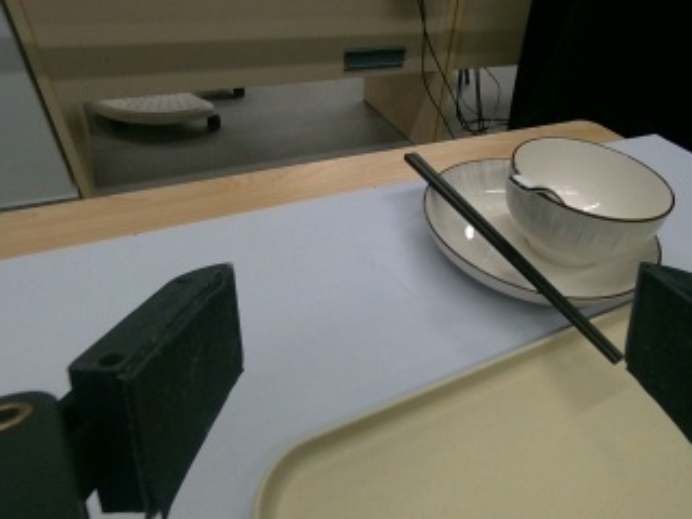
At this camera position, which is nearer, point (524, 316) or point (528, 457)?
point (528, 457)

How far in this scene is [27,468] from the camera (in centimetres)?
5.4

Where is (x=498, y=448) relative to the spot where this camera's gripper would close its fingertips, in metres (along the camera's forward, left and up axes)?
(0.123, -0.059, -0.090)

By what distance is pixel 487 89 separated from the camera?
1.803 meters

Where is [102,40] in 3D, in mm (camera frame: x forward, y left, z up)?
(1181, 585, 531)

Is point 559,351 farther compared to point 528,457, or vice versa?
point 559,351

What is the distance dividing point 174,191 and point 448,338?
0.294m

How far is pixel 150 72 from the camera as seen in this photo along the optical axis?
1.264m

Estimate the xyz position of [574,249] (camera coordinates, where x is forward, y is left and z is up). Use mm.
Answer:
(303, -153, 7)

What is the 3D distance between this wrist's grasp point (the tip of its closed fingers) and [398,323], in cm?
19.5

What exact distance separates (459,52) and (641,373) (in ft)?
5.522

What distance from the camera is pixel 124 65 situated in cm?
123.2

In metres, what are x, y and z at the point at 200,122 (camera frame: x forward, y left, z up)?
(1.878, 0.563, 0.535)

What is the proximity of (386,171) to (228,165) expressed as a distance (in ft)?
4.099

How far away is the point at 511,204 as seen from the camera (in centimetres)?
32.7

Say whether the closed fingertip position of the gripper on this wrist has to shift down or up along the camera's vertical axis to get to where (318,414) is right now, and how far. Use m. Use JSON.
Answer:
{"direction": "down", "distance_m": 0.075}

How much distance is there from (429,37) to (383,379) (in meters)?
1.488

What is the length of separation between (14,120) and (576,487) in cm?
138.5

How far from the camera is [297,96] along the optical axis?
2.134 meters

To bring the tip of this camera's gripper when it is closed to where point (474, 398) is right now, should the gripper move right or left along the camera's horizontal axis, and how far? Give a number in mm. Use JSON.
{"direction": "right", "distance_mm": 53}

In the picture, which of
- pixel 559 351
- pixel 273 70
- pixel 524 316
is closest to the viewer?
pixel 559 351

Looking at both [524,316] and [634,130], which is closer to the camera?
[524,316]

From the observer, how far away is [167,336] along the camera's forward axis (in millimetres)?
73

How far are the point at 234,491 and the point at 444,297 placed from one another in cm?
17.7

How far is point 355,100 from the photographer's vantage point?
6.990ft

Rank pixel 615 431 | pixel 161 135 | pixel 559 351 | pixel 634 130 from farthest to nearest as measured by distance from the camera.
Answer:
pixel 161 135 > pixel 634 130 > pixel 559 351 > pixel 615 431

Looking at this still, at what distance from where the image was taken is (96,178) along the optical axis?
5.079 feet
